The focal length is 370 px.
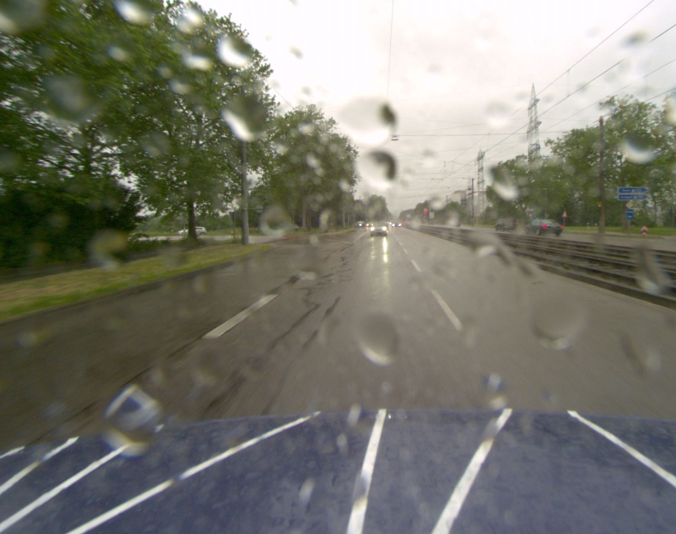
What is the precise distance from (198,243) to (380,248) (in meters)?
17.8

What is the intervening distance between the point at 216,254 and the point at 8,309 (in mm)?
13136

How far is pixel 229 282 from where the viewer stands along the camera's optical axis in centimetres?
1142

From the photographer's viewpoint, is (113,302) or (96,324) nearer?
(96,324)

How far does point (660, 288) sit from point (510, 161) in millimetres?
64972

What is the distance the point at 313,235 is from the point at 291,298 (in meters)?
36.1

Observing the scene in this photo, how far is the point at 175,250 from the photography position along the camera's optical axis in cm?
2582

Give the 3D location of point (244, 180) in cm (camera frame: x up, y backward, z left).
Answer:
(652, -2823, 672)

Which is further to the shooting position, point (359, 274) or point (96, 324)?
point (359, 274)

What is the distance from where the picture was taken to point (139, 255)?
22.8 m

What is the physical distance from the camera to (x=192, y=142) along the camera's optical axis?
28.0 meters

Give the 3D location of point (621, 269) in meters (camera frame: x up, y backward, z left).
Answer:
(-0.11, -10.08, -8.44)

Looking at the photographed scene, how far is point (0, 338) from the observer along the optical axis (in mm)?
6724

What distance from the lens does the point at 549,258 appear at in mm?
14196

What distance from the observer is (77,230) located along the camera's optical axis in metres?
20.2

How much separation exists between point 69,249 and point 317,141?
34365mm

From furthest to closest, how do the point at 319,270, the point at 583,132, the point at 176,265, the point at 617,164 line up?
the point at 583,132
the point at 617,164
the point at 176,265
the point at 319,270

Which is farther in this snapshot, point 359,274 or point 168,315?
point 359,274

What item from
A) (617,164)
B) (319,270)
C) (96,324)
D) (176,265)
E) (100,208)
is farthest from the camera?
(617,164)

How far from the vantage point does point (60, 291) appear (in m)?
10.5

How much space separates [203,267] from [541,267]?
1180cm

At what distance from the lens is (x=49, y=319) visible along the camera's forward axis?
7.60m

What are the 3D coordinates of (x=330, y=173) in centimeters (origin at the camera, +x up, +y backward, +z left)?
(1203, -4684, 67)
